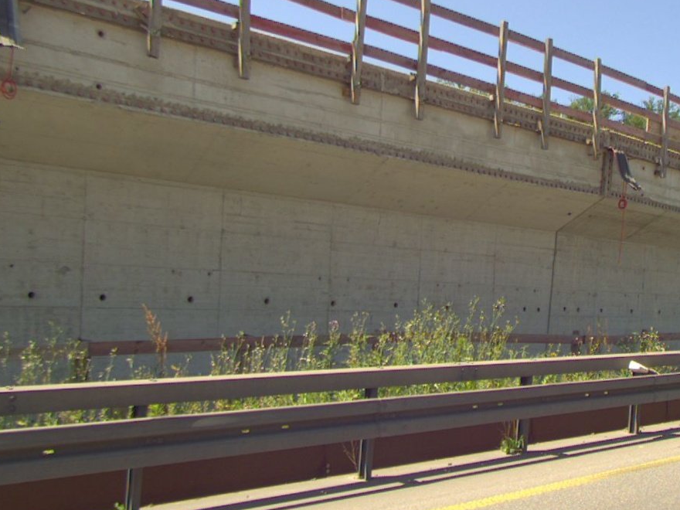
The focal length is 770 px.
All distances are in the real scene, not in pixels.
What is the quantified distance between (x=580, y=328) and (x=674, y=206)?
13.9 feet

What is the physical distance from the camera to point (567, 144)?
13.0 meters

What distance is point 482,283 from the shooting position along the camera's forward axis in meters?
13.2

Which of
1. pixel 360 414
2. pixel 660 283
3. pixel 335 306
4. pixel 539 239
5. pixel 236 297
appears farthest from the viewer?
pixel 660 283

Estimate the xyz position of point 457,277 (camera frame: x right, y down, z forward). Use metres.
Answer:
(2.01, 0.37, 12.90)

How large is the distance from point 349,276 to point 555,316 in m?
4.91

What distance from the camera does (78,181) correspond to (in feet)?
30.9

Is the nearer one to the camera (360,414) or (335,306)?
(360,414)

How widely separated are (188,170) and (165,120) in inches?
39.7

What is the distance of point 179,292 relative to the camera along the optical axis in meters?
10.1

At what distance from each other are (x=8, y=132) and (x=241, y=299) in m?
3.45

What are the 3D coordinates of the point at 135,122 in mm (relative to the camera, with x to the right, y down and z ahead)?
(-2244, -1408, 8966)

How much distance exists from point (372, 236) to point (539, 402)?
5.04 metres

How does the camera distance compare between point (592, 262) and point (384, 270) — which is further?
point (592, 262)

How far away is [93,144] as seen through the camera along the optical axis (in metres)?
9.17

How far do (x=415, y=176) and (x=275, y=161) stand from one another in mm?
2272

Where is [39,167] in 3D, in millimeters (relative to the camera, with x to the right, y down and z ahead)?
(-3358, -940, 9200)

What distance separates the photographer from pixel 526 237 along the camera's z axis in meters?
13.9

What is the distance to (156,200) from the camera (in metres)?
9.96

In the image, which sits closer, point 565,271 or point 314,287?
point 314,287

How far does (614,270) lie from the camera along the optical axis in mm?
15435

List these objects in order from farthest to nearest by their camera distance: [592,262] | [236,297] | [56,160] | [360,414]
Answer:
[592,262] > [236,297] > [56,160] > [360,414]

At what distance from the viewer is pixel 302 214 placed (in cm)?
1117
